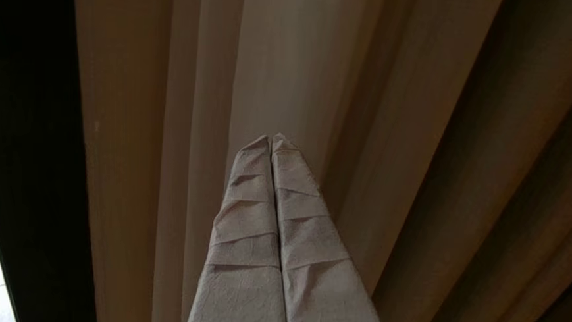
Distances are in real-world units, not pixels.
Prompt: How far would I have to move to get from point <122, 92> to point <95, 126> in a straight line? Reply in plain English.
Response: Around 2.4 inches.

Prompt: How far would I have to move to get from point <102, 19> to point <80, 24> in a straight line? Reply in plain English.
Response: Around 1.2 inches.

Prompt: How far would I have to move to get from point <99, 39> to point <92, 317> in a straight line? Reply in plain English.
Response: Around 19.1 inches.

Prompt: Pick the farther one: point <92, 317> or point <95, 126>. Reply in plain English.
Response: Probably point <92, 317>.

